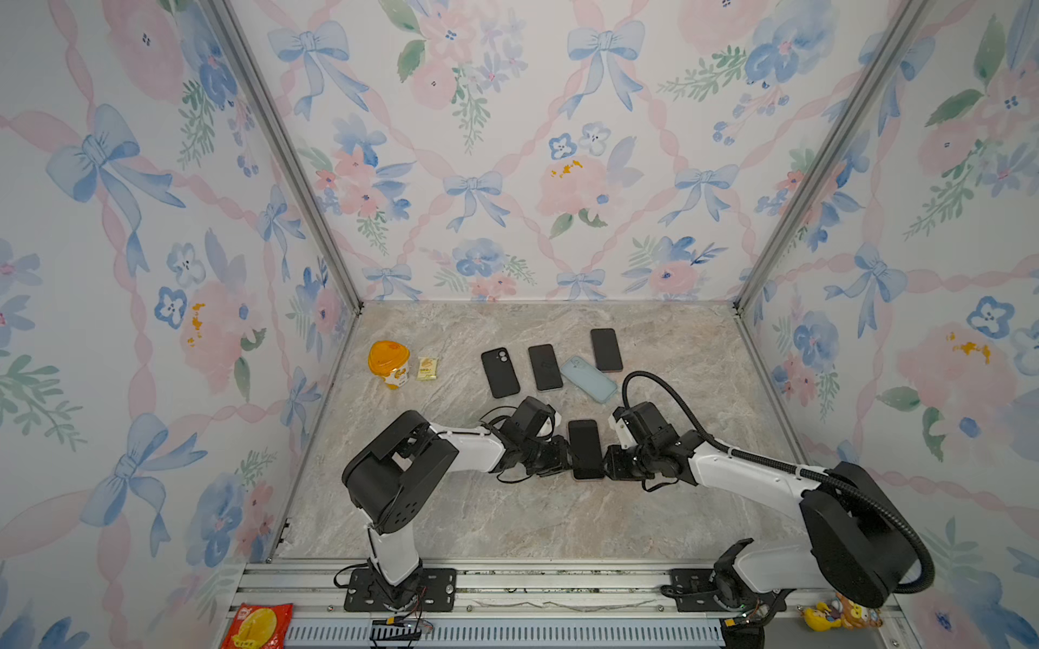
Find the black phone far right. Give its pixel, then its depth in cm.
(607, 358), 109.7 cm
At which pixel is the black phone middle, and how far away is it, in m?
(546, 371), 1.070 m
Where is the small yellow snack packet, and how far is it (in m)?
(427, 366), 1.069 m
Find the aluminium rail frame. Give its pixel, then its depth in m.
(627, 604), 0.748 m
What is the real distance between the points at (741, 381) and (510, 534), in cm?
70.8
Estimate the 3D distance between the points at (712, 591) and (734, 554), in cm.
13.3
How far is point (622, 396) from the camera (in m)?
0.821
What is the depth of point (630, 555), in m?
0.803
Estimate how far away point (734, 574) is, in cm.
64.8
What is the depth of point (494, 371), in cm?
108.1
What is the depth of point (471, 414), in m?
0.999
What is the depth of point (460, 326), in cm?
118.2
